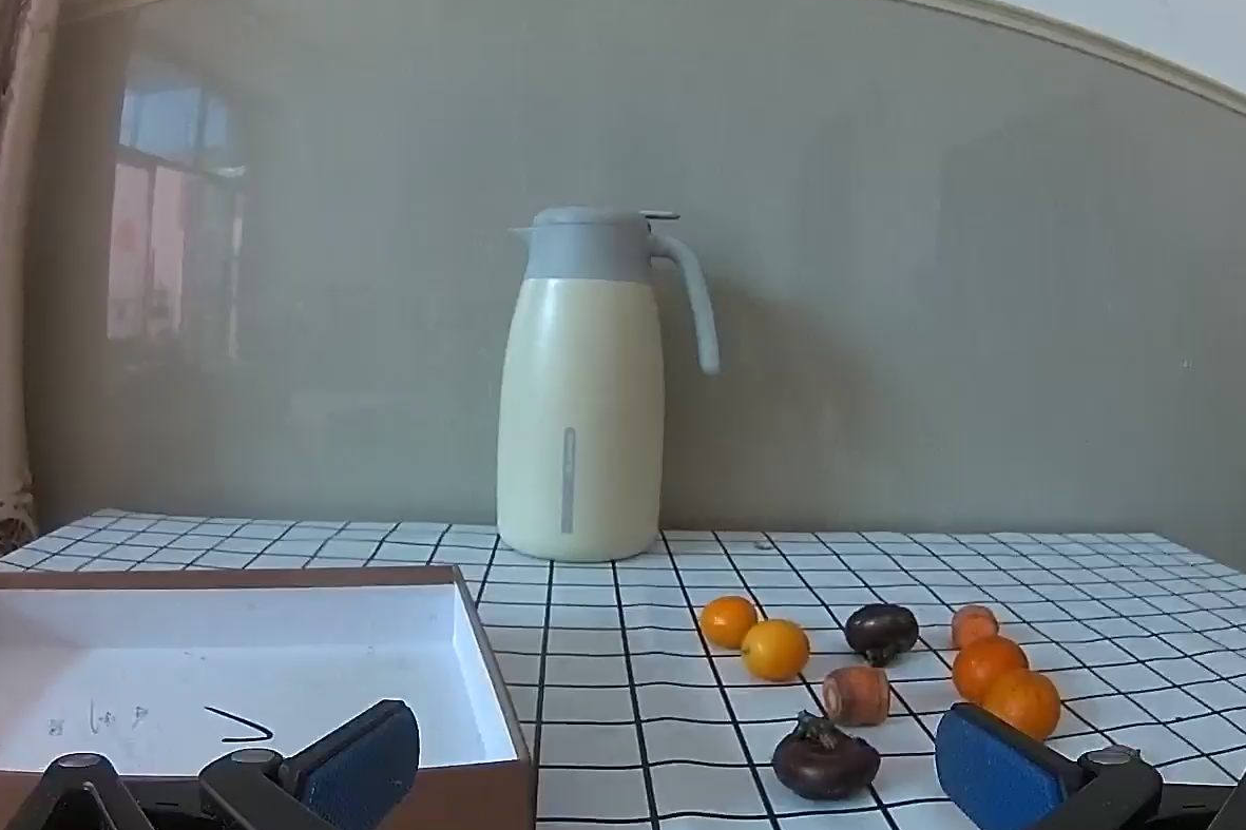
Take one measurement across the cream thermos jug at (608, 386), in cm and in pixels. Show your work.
True size ~ 26.8 cm
Opposite edges: (594, 560), (624, 211)
Apparent size = sqrt((624 - 594)**2 + (560 - 211)**2) = 350 px
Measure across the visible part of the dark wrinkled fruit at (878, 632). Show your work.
True size ~ 4.1 cm
Opposite edges: (852, 649), (911, 611)
Apparent size = sqrt((911 - 852)**2 + (649 - 611)**2) = 70 px
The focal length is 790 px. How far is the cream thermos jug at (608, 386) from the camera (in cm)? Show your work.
Distance = focal length * true size / apparent size = 790 * 26.8 / 350 = 60.5 cm
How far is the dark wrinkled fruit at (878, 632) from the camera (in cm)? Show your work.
Distance = focal length * true size / apparent size = 790 * 4.1 / 70 = 46.3 cm
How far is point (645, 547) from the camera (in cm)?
63.6
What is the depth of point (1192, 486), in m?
0.81
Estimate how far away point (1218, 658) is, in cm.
45.4
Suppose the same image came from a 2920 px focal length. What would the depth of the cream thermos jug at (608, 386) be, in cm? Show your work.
Distance = focal length * true size / apparent size = 2920 * 26.8 / 350 = 223.6 cm
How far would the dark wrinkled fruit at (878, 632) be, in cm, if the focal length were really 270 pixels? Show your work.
Distance = focal length * true size / apparent size = 270 * 4.1 / 70 = 15.8 cm
